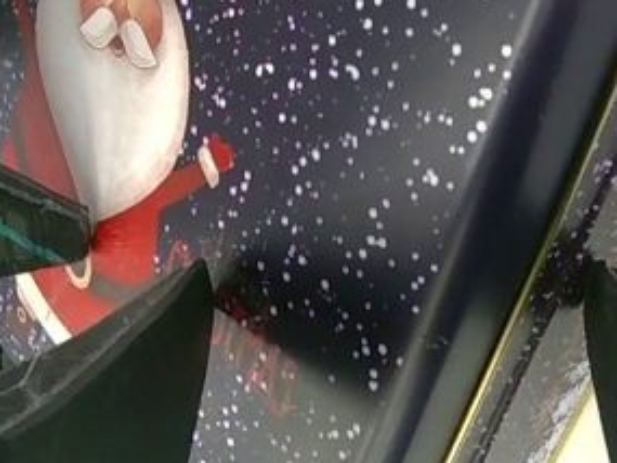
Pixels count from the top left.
Question: I want to know how far the lid seen at [364, 85] is from the camera.
Answer: 12.5 centimeters

Question: Next: depth of the spot at [76, 195] minus depth of the spot at [483, 260].
Answer: 7.7 centimeters

Question: Report the depth value at the spot at [421, 172].
Answer: 11.9 centimeters

Question: Is the spot at [418, 156] in excess of 20 centimeters from the lens? Reply YES or NO.
Answer: NO

Question: So how far away from us is the spot at [395, 431] in this picture?
Answer: 13.2 centimeters

Question: Estimate the distance that separates the spot at [360, 148] and the lid seen at [364, 85].
Answer: 0.9 centimeters

Question: The spot at [44, 373] is how far from the camera?
Answer: 10.2 centimeters

